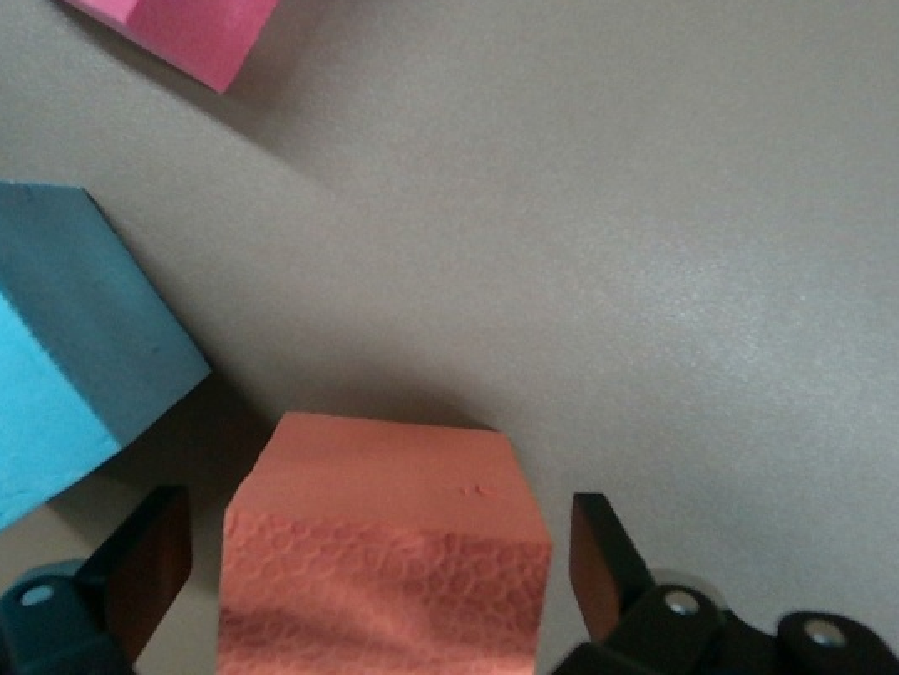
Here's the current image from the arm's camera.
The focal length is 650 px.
**If the light blue block located at (0,374) were knocked directly away from the orange block located at (384,550), would it slide toward the right or left edge of the picture?
a: left
b: right**
a

**If the photo were cut vertically halfway between the orange block located at (384,550) and the light blue block located at (0,374), would the light blue block located at (0,374) be on the left or right piece?
a: right
b: left**
b

